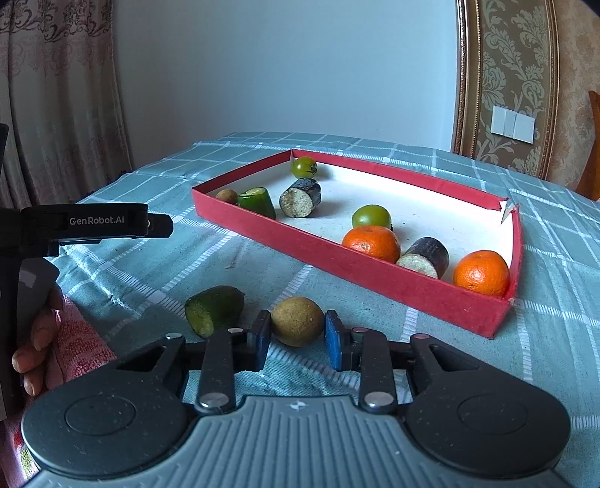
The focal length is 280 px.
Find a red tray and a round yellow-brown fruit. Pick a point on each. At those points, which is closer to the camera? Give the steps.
Red tray: pixel (375, 268), depth ≈ 18.5 cm
Round yellow-brown fruit: pixel (296, 320), depth ≈ 12.7 cm
Compare the depths: 12.7 < 18.5
Closer: round yellow-brown fruit
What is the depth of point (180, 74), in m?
0.81
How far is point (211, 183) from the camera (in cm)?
31.3
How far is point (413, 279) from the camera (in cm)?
16.9
